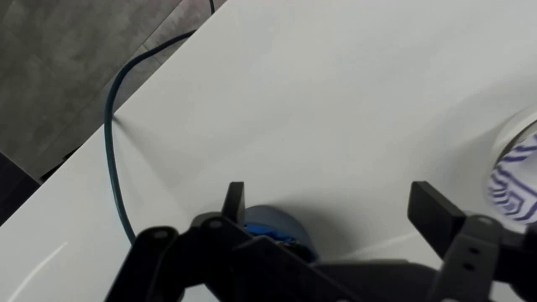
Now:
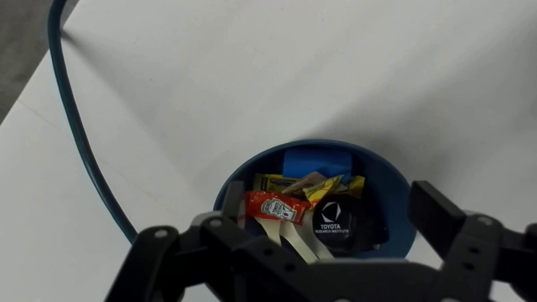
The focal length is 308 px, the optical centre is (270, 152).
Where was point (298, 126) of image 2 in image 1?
[260, 194]
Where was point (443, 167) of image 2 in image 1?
[360, 239]
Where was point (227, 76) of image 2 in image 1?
[214, 157]
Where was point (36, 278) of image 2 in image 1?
[75, 251]
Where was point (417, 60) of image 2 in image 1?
[342, 171]
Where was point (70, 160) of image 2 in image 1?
[106, 186]
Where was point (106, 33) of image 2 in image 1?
[137, 120]
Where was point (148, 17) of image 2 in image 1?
[165, 116]
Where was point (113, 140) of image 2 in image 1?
[136, 180]
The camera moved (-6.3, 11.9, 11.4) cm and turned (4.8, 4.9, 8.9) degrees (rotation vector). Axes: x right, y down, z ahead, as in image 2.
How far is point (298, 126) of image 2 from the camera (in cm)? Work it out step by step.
In image 1: (260, 194)
Lens distortion: small
Without the rotation = (260, 194) rotated by (-4.8, -4.9, -8.9) degrees = (242, 224)
Shift in y = 224 - 126 = 98 px
Pixels from centre = 224 - 152 = 72 px
Depth = (focal length · move down - pixels from centre · move ahead) / shift = (308 · 11.9 - 72 · 11.4) / 98 = (3665.2 - 820.8) / 98 = 2844.4 / 98 = 29.0 cm
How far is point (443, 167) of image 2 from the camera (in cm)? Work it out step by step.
In image 1: (360, 239)
Lens distortion: small
Without the rotation = (360, 239) rotated by (-4.8, -4.9, -8.9) degrees = (348, 252)
Shift in x = 348 - 443 = -95 px
Pixels from centre = 348 - 270 = 78 px
Depth = (focal length · move right - pixels from centre · move ahead) / shift = (308 · (-6.3) - 78 · 11.4) / (-95) = (-1940.4 - 889.2) / (-95) = -2829.6 / (-95) = 29.8 cm
